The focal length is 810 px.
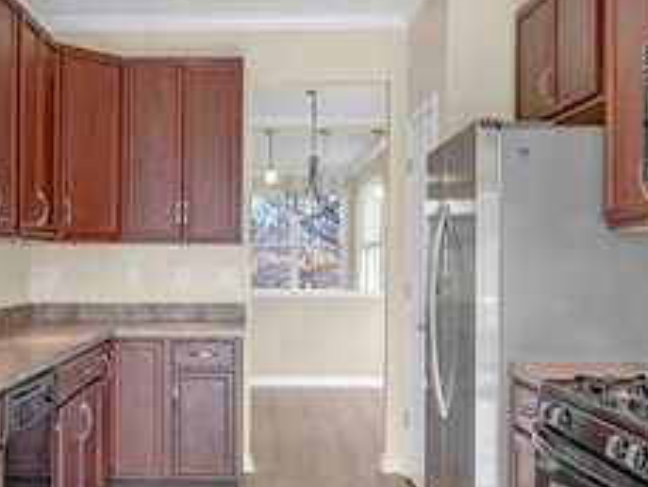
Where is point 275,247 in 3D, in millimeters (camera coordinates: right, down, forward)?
(-553, 47, 8821)

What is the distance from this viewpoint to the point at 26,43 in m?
3.54

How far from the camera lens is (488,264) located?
2805 mm

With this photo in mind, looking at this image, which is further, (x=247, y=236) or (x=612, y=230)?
(x=247, y=236)

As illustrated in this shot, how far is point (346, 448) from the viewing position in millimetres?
5219

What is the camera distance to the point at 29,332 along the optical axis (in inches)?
155

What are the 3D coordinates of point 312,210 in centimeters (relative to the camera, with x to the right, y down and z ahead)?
(-16, -35, 889)

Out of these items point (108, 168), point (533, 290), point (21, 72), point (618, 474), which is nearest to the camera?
point (618, 474)

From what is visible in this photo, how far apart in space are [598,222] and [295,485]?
235 cm

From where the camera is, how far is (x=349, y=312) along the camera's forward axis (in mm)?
7456

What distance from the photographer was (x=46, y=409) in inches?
113

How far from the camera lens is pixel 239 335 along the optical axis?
13.5 ft

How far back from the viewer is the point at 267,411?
20.6ft

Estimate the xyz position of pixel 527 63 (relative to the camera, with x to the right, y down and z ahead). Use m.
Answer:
(0.86, -0.77, 3.58)

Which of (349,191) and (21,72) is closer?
(21,72)

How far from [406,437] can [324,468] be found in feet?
1.91

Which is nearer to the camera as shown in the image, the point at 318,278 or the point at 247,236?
the point at 247,236

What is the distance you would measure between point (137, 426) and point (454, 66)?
91.7 inches

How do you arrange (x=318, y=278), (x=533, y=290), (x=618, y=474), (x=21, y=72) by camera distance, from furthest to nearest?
(x=318, y=278) > (x=21, y=72) > (x=533, y=290) > (x=618, y=474)

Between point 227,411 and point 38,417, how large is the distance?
1.42m

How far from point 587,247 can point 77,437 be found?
214cm

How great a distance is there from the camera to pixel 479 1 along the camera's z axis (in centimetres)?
383

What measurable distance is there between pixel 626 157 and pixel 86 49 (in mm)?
2927
